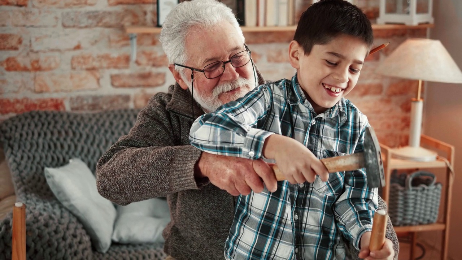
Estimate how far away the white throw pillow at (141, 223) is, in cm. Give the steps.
Edge pixels: (115, 221), (170, 220)
Actual size ≈ 28.7 cm
Size in the image = √((170 - 115)² + (221 - 220)²) = 55 px
Focal length ≈ 460 px
Depth = focal length × actual size / size in the image = 460 × 28.7 / 55 = 240.0 cm
